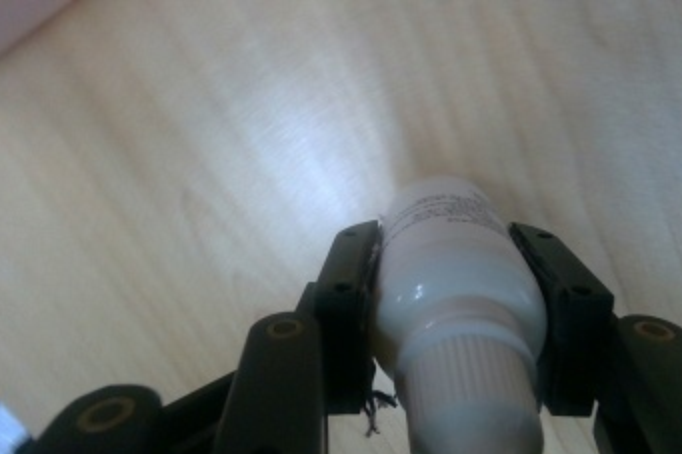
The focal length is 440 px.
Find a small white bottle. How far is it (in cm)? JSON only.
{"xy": [461, 319], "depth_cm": 6.8}
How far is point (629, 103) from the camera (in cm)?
11.9
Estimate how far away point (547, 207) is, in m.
0.131
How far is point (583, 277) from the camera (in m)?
0.079
